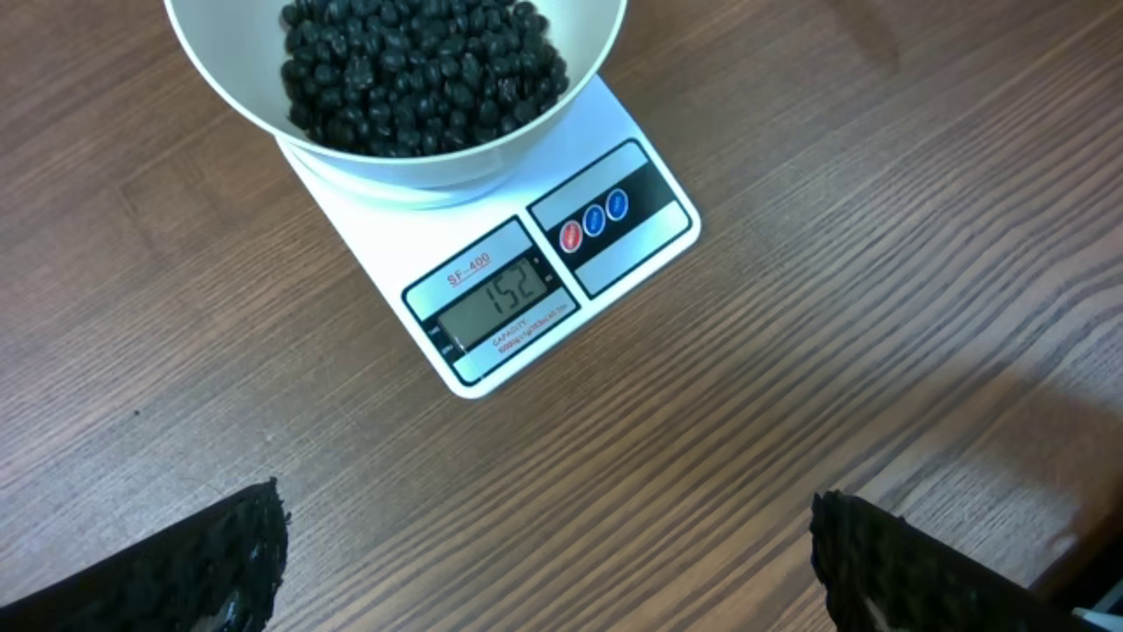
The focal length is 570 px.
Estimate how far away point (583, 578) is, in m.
0.274
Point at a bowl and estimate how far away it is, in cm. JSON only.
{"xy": [228, 28], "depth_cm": 21.8}
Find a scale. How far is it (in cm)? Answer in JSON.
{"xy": [500, 257], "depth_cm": 27.3}
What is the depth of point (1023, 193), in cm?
32.8
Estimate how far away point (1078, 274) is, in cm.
32.3
